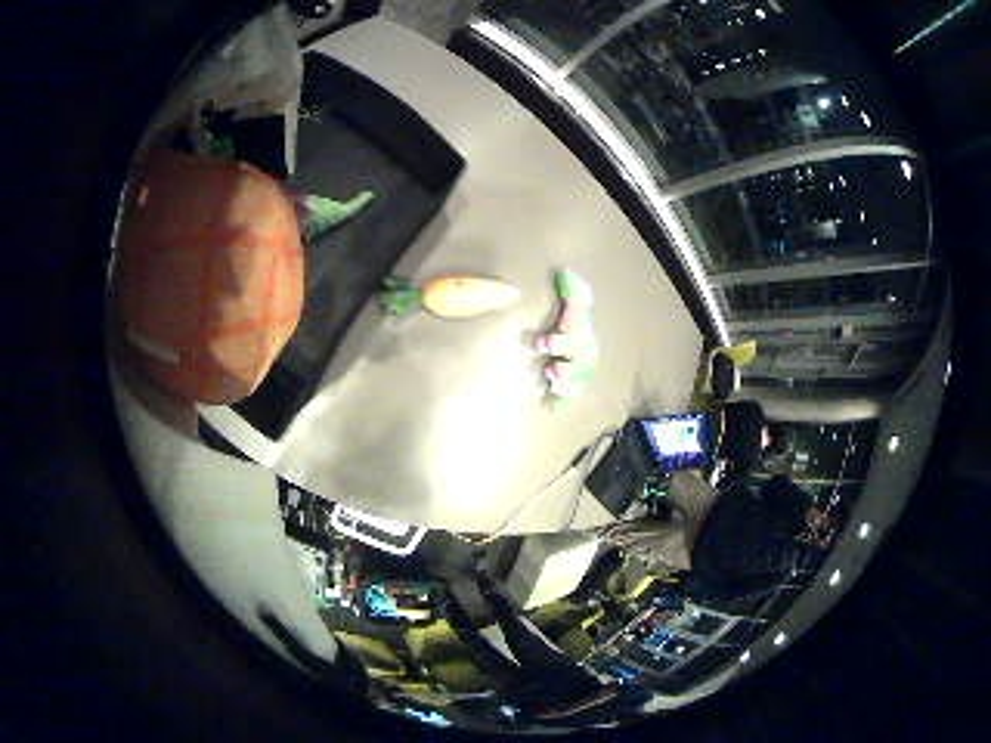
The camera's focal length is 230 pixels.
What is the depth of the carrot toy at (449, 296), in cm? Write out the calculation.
Physical size: about 6.2 cm
Edge pixels: (449, 277), (449, 317)
Apparent size = 317 - 277 = 40 px
Distance from the camera = focal length * physical size / apparent size = 230 * 6.2 / 40 = 35.6 cm
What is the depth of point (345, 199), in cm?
28.7
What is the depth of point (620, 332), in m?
0.636
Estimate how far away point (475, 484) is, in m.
0.387
